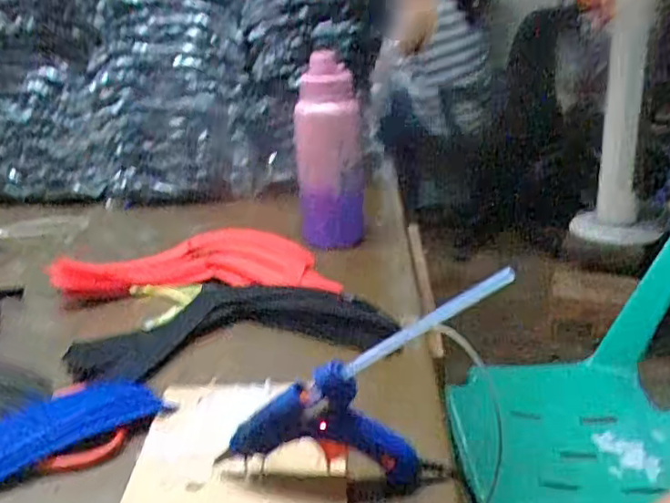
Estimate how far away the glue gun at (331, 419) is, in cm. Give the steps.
Edges: (231, 439), (422, 464)
Physical size ~ 13.5 cm
Apparent size = sqrt((422 - 231)**2 + (464 - 439)**2) = 193 px
Focal length ~ 620 px
Distance = focal length * physical size / apparent size = 620 * 13.5 / 193 = 43.4 cm
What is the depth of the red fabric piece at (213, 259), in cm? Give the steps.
Edges: (49, 265), (314, 259)
Physical size ~ 33.1 cm
Apparent size = sqrt((314 - 49)**2 + (265 - 259)**2) = 265 px
Distance = focal length * physical size / apparent size = 620 * 33.1 / 265 = 77.4 cm
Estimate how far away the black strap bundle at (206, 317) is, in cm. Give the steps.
Edges: (62, 360), (389, 315)
Physical size ~ 36.0 cm
Apparent size = sqrt((389 - 62)**2 + (360 - 315)**2) = 330 px
Distance = focal length * physical size / apparent size = 620 * 36.0 / 330 = 67.6 cm
